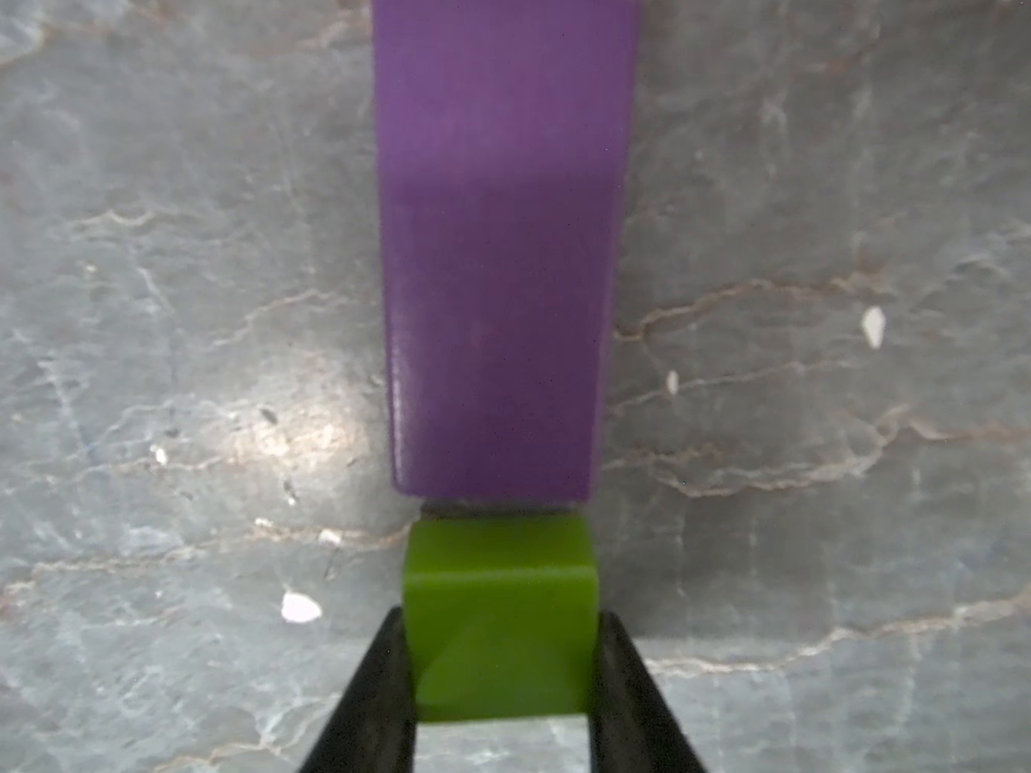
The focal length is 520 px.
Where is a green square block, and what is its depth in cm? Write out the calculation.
Location: (500, 576)
Opposite edges: (404, 621), (598, 615)
Size in the image = √((598 - 404)² + (621 - 615)²) = 194 px
Actual size ≈ 3.1 cm
Depth = focal length × actual size / size in the image = 520 × 3.1 / 194 = 8.3 cm
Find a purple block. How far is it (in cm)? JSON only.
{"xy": [526, 198], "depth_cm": 6.1}
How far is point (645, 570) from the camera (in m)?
0.097
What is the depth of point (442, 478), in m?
0.074
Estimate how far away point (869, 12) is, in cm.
6.9
